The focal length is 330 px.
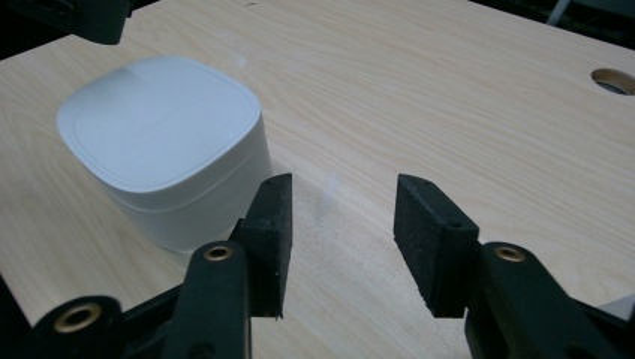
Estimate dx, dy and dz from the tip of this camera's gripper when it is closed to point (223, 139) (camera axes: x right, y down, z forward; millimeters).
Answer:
(-46, -25, 19)

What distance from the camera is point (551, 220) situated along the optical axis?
238 millimetres

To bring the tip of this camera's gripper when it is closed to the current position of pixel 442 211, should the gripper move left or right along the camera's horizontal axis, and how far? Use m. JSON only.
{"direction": "right", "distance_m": 0.022}

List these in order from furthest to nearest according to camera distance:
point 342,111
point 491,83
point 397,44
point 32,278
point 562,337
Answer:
1. point 397,44
2. point 491,83
3. point 342,111
4. point 32,278
5. point 562,337

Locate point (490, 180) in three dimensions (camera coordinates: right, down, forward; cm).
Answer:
(14.1, 0.0, 26.2)

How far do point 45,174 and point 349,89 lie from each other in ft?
0.92

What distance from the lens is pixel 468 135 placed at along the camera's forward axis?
293 mm

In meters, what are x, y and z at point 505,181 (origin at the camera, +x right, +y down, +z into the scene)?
(0.153, 0.001, 0.260)

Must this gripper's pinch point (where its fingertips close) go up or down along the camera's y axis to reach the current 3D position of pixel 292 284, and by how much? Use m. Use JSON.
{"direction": "down", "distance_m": 0.060}

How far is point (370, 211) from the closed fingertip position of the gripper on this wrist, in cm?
13.6

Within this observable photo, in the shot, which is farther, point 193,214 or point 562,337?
point 193,214

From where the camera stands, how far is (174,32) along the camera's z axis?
410mm

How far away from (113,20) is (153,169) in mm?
78

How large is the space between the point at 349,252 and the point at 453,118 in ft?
0.57

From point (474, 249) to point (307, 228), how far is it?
168 mm

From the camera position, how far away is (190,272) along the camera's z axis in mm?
65

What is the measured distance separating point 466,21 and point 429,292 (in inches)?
17.76

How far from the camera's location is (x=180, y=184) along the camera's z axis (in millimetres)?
120

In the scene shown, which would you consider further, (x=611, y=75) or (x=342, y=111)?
(x=611, y=75)

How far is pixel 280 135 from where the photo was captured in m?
0.29

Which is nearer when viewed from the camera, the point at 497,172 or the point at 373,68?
the point at 497,172

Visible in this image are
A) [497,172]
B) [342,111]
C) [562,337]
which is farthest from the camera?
[342,111]

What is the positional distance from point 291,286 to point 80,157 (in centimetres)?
13.7

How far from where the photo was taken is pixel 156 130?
5.29 inches

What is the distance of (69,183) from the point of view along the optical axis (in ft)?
0.85

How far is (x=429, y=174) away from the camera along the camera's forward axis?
0.873 ft

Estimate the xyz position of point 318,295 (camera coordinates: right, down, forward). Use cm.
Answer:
(0.1, 7.3, 20.7)
